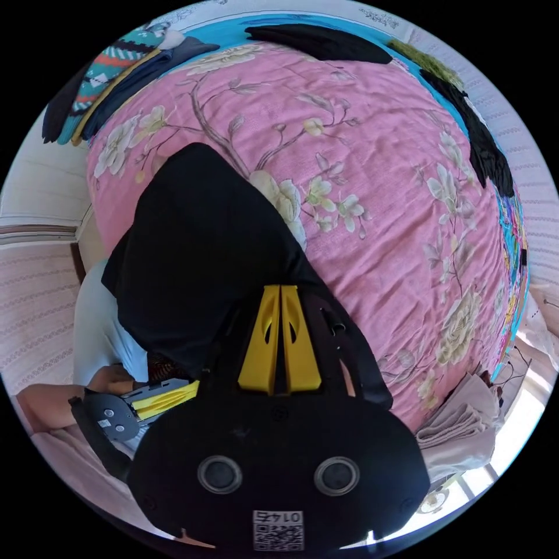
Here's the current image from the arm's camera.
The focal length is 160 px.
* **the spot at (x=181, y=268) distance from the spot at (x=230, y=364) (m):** 0.137
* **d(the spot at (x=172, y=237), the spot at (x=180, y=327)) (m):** 0.103
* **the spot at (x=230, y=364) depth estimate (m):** 0.065
